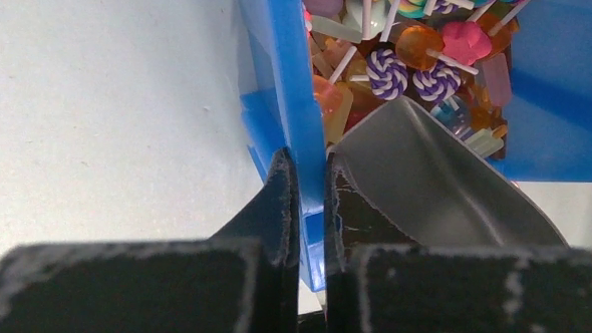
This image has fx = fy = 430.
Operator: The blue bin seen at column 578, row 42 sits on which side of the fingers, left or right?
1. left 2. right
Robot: 2
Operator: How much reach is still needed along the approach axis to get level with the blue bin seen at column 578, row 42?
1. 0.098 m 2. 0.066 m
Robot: 2
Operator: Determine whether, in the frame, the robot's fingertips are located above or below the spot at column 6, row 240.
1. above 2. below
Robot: 1
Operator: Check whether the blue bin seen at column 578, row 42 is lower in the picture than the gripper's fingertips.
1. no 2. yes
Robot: 1
